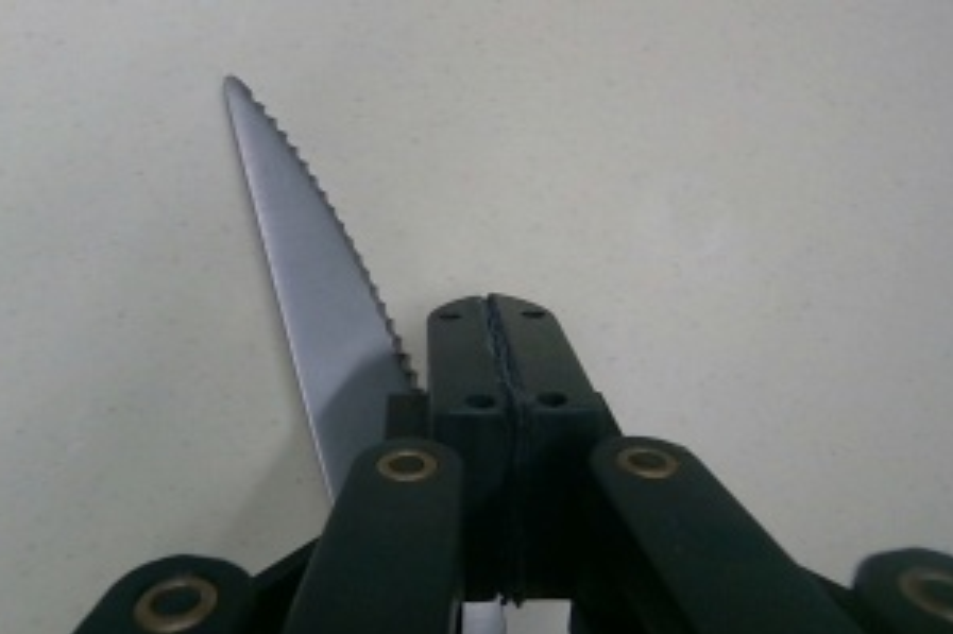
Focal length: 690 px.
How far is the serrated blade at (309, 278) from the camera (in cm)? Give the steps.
Physical span ~ 1.4 cm
Opposite edges: (274, 288), (360, 266)
Span in the image = sqrt((360 - 274)**2 + (288 - 266)**2) = 89 px
Distance from the camera = focal length * physical span / span in the image = 690 * 1.4 / 89 = 10.9 cm
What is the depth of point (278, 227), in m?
0.111
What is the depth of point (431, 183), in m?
0.118
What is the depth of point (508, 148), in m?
0.122
